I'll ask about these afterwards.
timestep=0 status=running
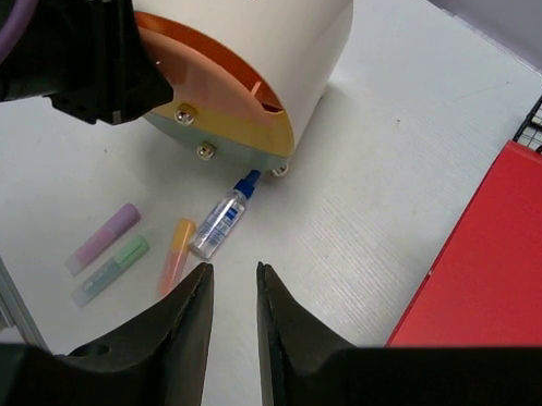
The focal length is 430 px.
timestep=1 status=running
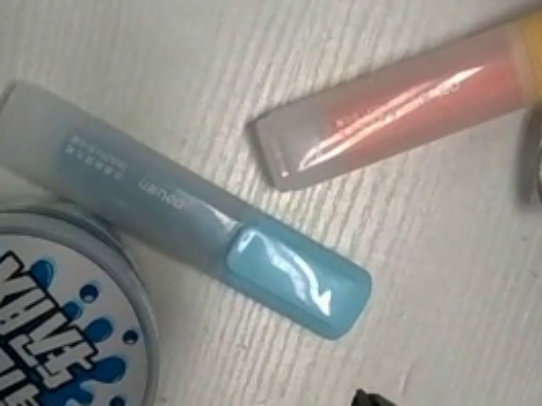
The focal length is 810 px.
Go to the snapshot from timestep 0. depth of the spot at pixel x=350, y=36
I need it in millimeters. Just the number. 625
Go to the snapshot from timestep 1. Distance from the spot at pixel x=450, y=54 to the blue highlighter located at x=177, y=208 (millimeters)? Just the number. 87
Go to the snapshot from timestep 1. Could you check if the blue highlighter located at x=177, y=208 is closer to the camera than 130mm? No
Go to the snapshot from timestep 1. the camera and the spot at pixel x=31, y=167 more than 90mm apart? Yes
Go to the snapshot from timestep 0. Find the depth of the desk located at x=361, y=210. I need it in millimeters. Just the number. 525
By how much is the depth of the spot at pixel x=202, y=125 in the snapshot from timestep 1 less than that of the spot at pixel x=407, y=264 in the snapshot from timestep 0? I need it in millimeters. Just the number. 255
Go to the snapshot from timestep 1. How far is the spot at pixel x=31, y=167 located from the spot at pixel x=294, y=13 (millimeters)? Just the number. 86
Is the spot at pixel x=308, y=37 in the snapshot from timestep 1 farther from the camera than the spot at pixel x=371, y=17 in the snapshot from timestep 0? No
